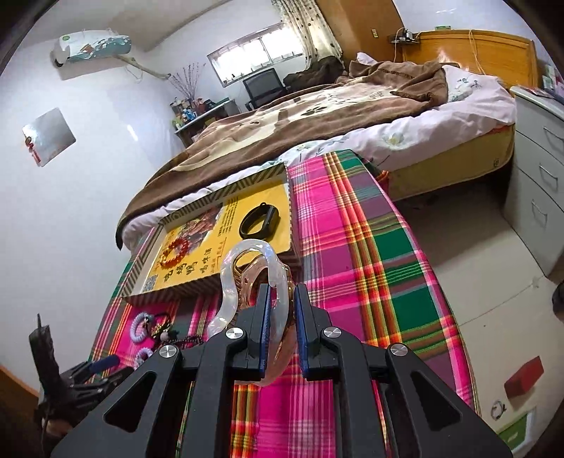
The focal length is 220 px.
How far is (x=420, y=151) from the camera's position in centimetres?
50.9

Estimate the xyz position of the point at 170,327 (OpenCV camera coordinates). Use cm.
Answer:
(-15.1, 12.6, 25.3)

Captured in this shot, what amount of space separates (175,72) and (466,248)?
11.206ft

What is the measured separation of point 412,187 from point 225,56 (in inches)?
111.99

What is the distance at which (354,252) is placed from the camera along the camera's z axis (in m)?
0.23

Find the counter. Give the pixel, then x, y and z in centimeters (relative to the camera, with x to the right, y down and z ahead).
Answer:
(370, 246), at (9.8, 1.1, 22.3)

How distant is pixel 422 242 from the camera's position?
2.381ft

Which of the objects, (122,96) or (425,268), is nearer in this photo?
(425,268)

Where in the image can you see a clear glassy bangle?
(247,260)

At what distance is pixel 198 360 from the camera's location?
6.3 cm

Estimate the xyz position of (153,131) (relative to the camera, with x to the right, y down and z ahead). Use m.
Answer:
(-1.390, -1.157, 1.882)

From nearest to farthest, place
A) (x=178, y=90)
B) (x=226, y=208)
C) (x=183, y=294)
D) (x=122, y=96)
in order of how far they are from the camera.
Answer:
(x=183, y=294)
(x=226, y=208)
(x=122, y=96)
(x=178, y=90)

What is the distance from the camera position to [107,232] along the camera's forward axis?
121.9cm

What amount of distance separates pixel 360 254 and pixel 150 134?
2439 millimetres

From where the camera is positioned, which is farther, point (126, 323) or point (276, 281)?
point (126, 323)

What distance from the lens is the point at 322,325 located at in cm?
8.1

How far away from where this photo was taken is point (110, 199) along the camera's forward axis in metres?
1.29

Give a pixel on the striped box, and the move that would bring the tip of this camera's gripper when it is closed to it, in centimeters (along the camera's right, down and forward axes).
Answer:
[212,285], offset (-8.6, 2.4, 12.7)

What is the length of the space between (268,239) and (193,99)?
2939mm

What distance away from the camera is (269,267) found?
0.13 meters
